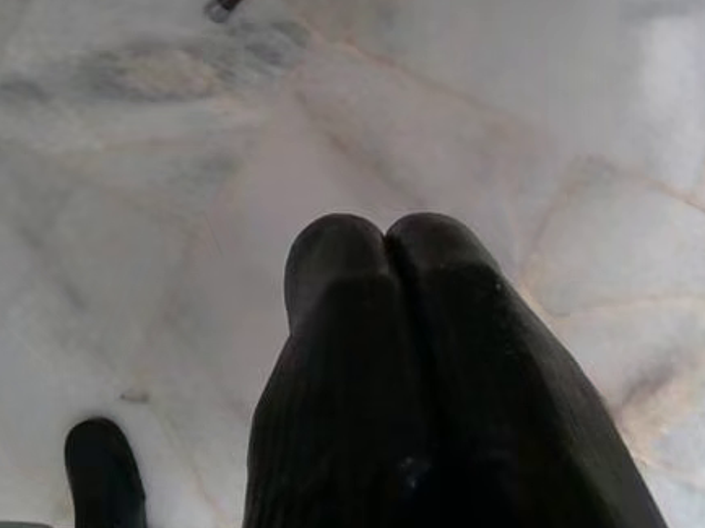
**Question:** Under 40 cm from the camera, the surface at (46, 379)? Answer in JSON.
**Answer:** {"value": false}

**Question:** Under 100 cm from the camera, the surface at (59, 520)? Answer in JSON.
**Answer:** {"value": true}

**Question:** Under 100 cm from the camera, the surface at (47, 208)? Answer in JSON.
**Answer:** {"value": true}

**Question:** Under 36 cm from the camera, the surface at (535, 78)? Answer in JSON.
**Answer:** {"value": false}

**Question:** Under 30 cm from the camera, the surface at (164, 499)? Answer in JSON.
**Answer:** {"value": false}

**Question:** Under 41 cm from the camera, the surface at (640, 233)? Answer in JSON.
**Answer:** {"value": false}

